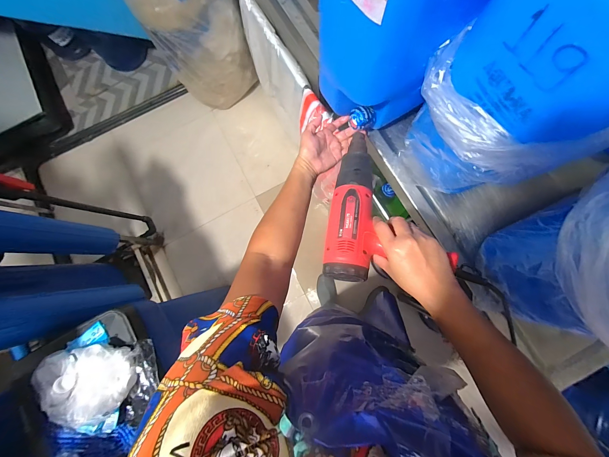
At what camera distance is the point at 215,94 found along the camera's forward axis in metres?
1.378

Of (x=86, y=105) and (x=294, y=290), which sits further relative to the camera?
(x=86, y=105)

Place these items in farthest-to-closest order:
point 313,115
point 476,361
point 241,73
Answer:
point 241,73 > point 313,115 > point 476,361

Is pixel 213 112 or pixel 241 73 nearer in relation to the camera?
pixel 241 73

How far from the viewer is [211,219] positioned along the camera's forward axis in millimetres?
1487

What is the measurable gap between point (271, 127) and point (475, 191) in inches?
45.81

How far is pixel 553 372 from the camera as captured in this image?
0.469m

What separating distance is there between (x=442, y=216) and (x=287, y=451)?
0.472 meters

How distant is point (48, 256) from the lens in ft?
4.101

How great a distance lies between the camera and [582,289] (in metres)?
0.271

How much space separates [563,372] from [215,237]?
143.9 cm

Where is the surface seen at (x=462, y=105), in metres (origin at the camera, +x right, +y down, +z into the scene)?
(0.182, -0.141, 0.296)

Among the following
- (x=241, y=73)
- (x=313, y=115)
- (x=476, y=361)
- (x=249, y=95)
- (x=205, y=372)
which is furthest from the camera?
(x=249, y=95)

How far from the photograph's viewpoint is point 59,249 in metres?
1.307

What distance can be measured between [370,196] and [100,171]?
1.754 metres

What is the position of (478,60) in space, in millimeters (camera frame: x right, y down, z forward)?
(190, -183, 280)

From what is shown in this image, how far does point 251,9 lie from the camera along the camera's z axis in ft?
3.150

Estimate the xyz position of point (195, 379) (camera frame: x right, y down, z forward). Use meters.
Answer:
(-0.092, 0.128, 0.218)

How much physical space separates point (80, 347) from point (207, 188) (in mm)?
1047

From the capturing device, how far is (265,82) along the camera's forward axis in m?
1.292

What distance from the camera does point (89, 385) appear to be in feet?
1.753

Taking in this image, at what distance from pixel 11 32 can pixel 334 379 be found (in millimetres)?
2394
